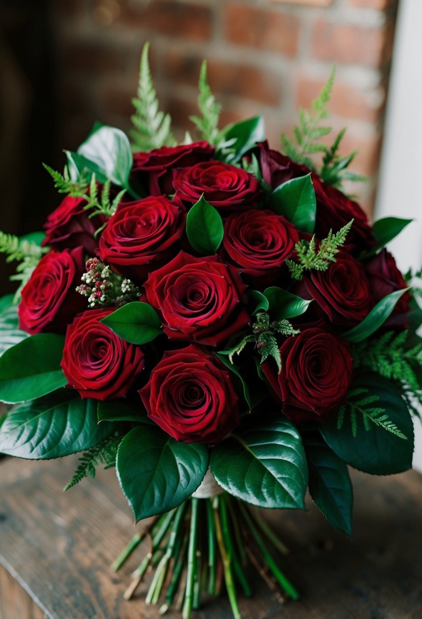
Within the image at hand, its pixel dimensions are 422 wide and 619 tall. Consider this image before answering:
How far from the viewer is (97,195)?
0.62 m

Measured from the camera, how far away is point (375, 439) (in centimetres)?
56

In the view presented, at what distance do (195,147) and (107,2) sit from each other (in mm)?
1098

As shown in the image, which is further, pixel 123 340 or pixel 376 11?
pixel 376 11

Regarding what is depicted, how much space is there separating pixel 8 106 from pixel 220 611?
126cm

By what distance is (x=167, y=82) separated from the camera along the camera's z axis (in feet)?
4.71

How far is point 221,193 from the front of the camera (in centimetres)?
55

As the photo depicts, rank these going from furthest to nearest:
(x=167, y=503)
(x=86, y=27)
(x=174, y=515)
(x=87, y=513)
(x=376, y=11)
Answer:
1. (x=86, y=27)
2. (x=376, y=11)
3. (x=87, y=513)
4. (x=174, y=515)
5. (x=167, y=503)

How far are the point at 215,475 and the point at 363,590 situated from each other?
0.34 m

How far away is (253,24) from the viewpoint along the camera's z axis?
4.07ft

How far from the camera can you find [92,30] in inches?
60.9

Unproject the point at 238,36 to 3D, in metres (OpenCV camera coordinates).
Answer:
(0.06, -0.60, 1.28)

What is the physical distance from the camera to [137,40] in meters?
1.47

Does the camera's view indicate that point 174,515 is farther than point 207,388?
Yes

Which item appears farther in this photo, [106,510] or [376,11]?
[376,11]

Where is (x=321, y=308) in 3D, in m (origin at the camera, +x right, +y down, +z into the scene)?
(0.10, 0.00, 0.54)

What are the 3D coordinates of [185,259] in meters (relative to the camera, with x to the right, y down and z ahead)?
(-0.02, -0.04, 0.52)

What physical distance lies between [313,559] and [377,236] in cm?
43

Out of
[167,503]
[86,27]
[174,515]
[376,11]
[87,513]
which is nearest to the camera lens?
[167,503]

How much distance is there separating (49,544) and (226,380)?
1.50 ft

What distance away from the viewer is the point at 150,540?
71 cm

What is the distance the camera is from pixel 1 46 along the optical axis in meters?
1.43

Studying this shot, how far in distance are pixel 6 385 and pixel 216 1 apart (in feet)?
3.50
